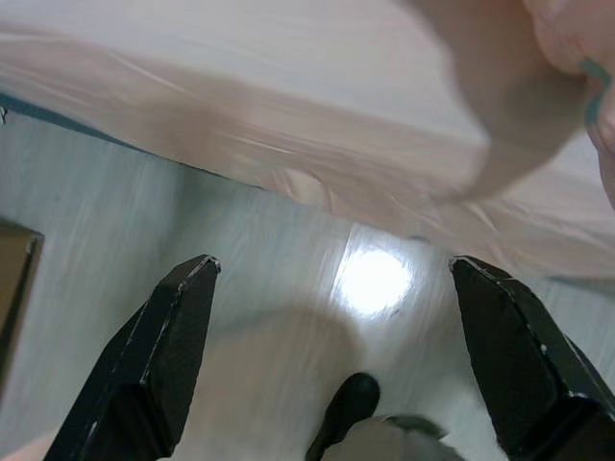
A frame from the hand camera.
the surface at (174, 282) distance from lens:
8.9 cm
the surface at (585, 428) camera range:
6.7 cm
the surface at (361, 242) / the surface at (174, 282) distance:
60.6 cm
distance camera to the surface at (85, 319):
71.8 cm
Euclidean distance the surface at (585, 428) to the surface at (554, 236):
28.5 cm
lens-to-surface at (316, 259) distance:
68.7 cm
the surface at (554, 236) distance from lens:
30.9 cm
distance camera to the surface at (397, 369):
65.4 cm
